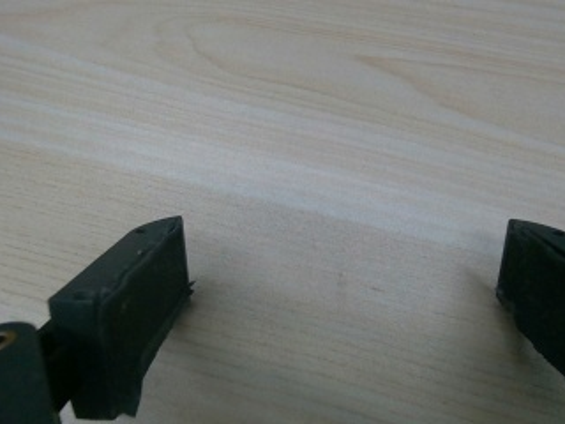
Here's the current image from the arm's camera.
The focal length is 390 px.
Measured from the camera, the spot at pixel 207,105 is 0.15 metres away.
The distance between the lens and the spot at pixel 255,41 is 0.17 metres.
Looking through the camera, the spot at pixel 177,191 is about 0.13 metres away.
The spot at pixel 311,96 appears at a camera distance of 0.15 metres.
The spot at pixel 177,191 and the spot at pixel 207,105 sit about 0.04 metres from each other.
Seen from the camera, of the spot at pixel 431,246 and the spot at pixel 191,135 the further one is the spot at pixel 191,135.
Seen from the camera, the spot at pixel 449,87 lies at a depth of 0.15 metres.
